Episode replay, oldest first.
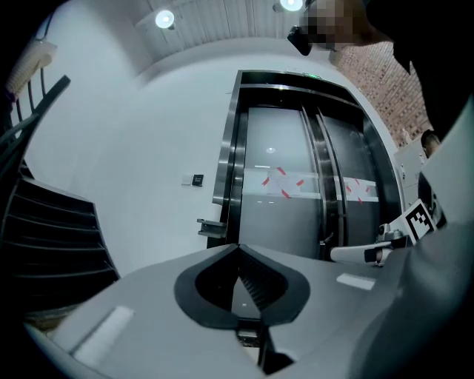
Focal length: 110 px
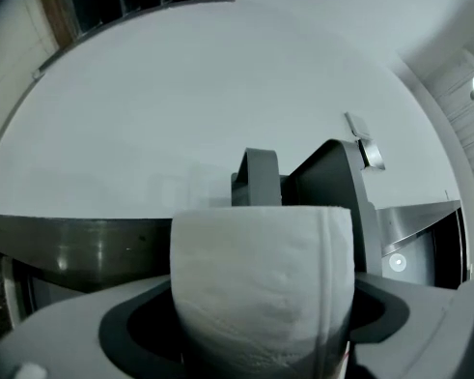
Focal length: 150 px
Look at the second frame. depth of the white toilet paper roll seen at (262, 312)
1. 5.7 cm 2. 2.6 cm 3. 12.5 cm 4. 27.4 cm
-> 1
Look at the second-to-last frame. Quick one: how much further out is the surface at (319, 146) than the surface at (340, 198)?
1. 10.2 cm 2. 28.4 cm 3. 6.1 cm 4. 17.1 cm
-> 4
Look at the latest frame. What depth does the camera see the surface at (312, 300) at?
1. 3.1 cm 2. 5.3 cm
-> 2
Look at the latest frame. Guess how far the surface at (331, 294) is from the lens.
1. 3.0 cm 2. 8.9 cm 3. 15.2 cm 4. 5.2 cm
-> 4
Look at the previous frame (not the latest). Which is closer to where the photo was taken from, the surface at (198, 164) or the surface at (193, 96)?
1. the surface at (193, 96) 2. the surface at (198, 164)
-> 2
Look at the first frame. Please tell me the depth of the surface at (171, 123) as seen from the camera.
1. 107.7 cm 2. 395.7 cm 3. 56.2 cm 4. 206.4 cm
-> 1
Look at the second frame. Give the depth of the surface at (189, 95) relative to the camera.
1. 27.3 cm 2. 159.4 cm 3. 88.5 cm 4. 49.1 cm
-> 1
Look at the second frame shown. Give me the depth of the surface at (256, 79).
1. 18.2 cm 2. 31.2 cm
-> 2
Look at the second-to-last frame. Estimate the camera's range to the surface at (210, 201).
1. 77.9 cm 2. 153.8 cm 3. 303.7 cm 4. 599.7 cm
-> 1
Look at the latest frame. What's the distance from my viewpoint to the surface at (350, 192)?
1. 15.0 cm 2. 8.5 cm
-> 2
